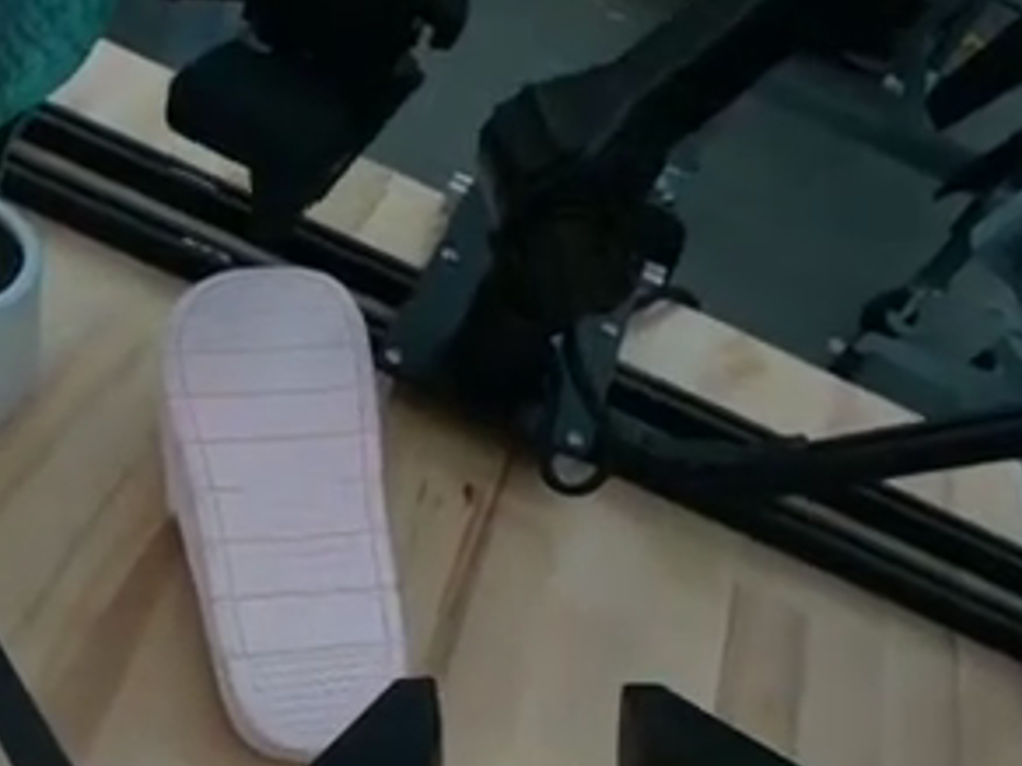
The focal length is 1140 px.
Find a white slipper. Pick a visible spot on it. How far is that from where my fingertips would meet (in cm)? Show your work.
Where the fingertips would meet: at (532, 748), depth ≈ 11.0 cm
White slipper: at (267, 362), depth ≈ 51.8 cm
Ahead = object depth - fingertip depth = 51.8 - 11.0 = 40.8 cm
Right of the fingertips ≈ -8.3 cm
Down from the fingertips ≈ -10.5 cm
Total distance = sqrt(ahead^2 + right^2 + down^2) = sqrt(40.8^2 + (-8.3)^2 + (-10.5)^2) = 42.9 cm
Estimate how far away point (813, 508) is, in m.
0.665
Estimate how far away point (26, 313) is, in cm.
50.3
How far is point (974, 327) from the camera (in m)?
2.308
